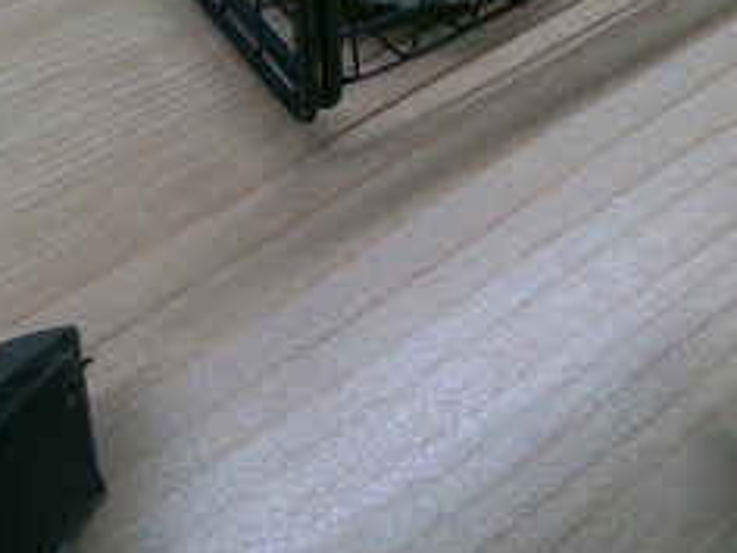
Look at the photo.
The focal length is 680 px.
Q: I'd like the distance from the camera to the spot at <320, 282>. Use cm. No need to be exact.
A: 11 cm.
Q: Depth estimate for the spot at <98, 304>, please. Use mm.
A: 111 mm.
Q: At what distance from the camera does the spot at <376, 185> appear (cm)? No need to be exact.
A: 12 cm.
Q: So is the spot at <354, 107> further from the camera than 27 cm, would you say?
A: No.
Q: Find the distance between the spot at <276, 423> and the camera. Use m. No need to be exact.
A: 0.10 m.
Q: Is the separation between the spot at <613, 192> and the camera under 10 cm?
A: No.
